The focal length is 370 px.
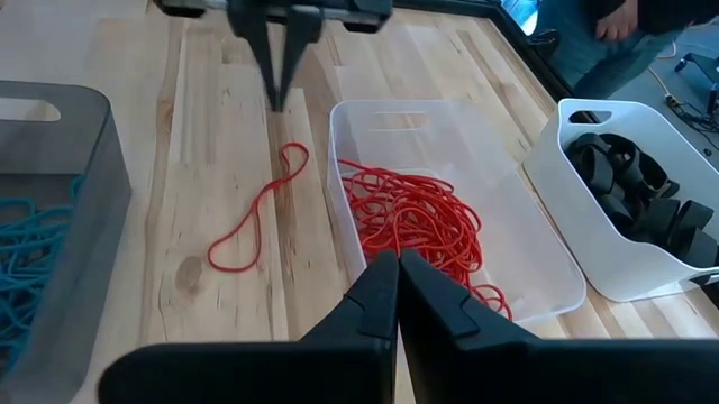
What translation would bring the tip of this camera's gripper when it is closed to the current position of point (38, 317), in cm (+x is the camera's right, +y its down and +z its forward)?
(-15.3, 3.1, 4.8)

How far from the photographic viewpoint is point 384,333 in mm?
59

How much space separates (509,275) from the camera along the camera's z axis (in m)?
0.324

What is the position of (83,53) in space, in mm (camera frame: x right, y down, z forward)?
(-292, -155, 374)

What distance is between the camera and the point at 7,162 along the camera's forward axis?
0.881 ft

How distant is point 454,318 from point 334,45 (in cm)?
48.5

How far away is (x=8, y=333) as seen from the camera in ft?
0.668

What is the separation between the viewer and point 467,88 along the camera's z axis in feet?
1.620

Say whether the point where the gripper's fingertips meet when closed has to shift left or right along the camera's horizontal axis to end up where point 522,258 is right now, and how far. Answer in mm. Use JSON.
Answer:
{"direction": "right", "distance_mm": 135}

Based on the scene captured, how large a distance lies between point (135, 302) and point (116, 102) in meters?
0.208

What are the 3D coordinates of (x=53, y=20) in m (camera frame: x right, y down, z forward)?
(-0.340, -0.198, 0.393)

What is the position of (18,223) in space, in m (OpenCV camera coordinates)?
(-0.233, 0.014, 0.242)

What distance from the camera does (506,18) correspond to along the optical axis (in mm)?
625

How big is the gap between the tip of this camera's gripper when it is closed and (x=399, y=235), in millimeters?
178

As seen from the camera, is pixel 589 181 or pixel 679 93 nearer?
pixel 589 181

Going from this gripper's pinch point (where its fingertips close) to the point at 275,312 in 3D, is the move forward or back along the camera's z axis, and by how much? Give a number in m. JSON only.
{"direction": "forward", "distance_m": 0.151}

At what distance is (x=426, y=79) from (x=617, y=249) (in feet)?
0.991

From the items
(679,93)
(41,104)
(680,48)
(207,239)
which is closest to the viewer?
(207,239)

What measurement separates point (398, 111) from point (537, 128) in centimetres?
25.3

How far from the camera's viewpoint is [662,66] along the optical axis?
283.7 cm

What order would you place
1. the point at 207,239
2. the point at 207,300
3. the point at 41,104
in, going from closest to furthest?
the point at 207,300 < the point at 207,239 < the point at 41,104

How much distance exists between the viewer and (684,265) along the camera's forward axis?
0.266 meters

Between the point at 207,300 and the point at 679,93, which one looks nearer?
the point at 207,300

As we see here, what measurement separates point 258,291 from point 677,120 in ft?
10.062

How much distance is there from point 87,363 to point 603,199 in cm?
40.1

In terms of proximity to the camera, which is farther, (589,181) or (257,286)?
(589,181)

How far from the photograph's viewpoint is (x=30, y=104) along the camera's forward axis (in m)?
0.319
